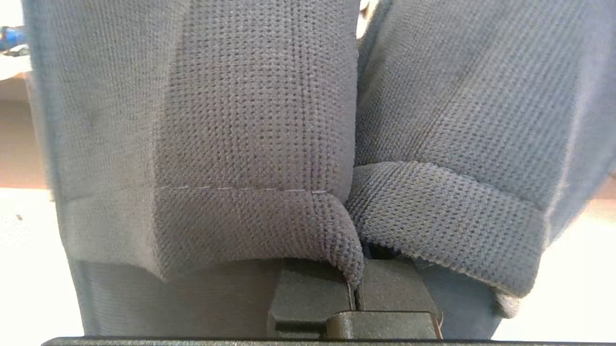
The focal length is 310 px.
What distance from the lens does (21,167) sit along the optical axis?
3.111 feet

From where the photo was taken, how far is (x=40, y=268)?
0.781m

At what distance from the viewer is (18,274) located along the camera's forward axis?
2.501 ft

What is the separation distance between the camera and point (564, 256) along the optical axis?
0.951 metres

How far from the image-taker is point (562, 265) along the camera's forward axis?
927mm

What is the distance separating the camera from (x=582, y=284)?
0.881 metres

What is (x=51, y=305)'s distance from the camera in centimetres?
71.2
